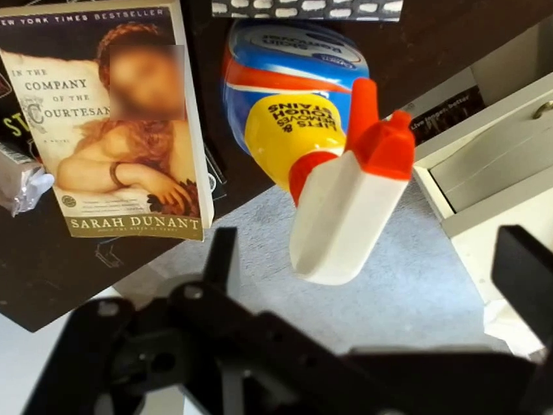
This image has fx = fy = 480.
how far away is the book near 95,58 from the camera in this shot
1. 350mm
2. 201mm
1.

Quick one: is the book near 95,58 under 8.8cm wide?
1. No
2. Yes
1.

